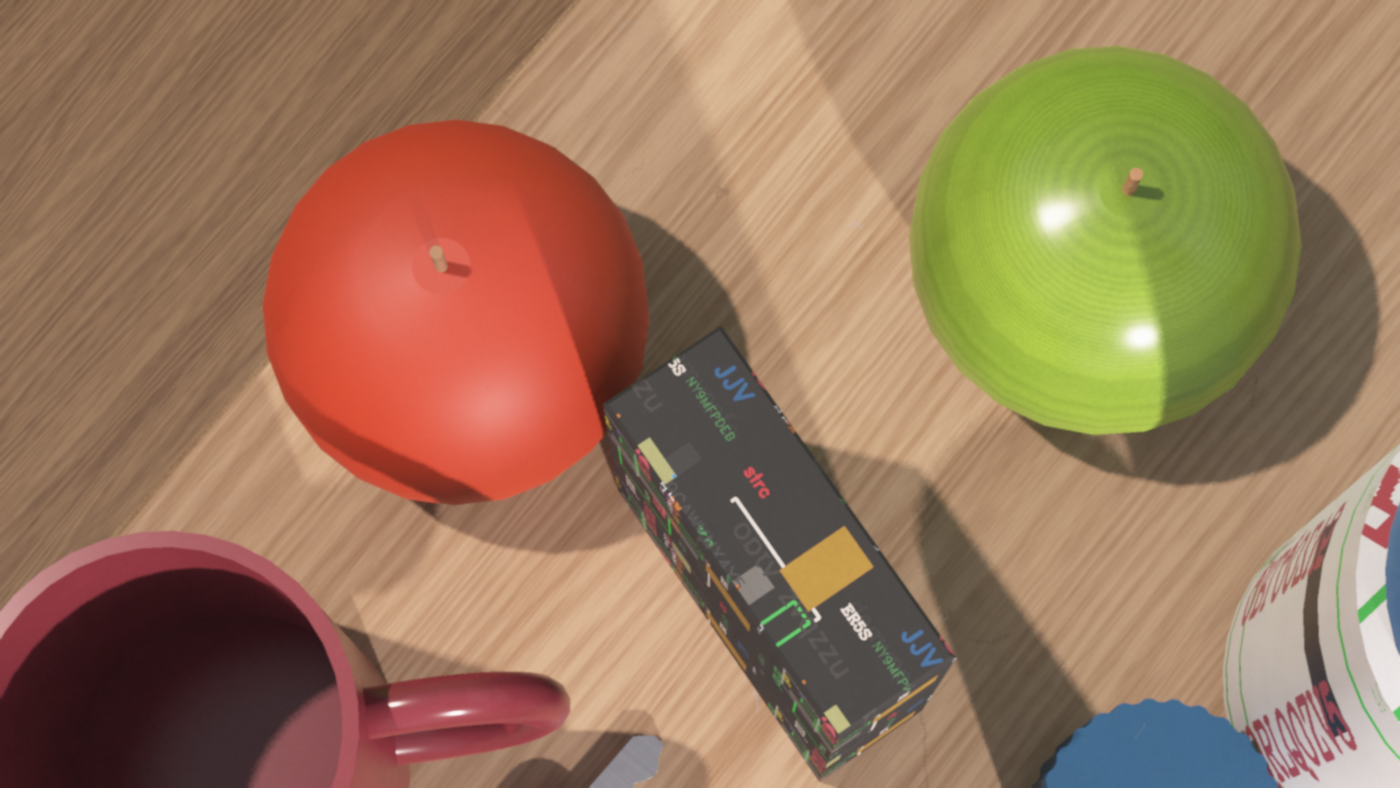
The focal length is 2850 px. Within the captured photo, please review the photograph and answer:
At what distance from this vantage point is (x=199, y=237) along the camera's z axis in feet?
4.136

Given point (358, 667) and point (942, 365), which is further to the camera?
point (942, 365)

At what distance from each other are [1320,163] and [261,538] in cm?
24.6

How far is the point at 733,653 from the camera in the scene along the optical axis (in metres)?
0.598

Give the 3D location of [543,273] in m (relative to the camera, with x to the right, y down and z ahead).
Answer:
(-0.030, -0.023, 0.553)

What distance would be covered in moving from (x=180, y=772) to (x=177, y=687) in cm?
1.8

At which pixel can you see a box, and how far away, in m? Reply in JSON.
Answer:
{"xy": [772, 554], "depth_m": 0.521}

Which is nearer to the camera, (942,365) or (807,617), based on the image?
(807,617)

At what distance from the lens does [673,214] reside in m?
0.627

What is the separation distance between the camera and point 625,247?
0.572m

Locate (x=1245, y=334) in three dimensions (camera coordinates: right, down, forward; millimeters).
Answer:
(108, -12, 564)

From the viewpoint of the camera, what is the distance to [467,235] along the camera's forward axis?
1.809 feet

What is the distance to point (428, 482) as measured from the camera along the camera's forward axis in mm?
567

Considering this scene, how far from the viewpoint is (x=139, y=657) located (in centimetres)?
60.2

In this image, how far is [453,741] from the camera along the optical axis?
576 millimetres

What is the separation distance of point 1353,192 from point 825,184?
0.381 feet

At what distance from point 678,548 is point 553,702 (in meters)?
0.045

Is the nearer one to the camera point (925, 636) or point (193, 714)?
point (925, 636)
